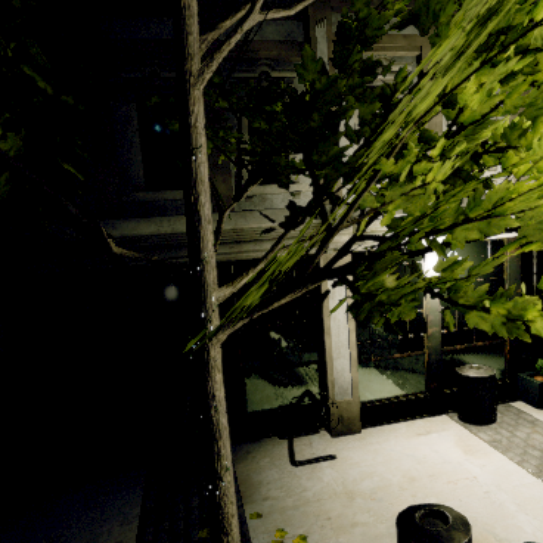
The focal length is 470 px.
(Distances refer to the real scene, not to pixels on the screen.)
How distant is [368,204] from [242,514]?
14.9 ft

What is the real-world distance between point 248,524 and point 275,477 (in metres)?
1.05

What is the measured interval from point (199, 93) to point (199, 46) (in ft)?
1.10

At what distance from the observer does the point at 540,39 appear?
7.64ft

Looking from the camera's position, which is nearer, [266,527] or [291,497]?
[266,527]

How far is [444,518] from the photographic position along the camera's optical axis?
12.7ft

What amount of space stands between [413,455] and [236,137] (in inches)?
199

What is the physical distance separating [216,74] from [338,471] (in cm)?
549

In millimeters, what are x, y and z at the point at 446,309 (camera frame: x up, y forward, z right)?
(-240, 2908, 1110)

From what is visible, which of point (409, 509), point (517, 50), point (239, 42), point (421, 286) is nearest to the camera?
point (421, 286)

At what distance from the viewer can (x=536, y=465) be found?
20.1 ft

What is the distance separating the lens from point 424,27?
2.08m

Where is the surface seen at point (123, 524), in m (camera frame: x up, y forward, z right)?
(-3.11, 5.79, -1.79)

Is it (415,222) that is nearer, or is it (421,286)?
(421,286)

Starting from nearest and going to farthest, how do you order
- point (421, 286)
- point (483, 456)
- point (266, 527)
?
1. point (421, 286)
2. point (266, 527)
3. point (483, 456)

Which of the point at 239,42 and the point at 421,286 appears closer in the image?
the point at 421,286

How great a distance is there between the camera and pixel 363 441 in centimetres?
730

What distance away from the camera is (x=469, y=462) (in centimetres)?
638

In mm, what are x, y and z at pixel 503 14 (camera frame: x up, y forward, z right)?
(1157, 2109, 1054)

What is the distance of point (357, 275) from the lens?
2.50 metres

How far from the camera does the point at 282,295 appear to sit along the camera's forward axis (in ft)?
10.8

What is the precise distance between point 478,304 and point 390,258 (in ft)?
2.74

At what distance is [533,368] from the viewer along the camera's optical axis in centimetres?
835
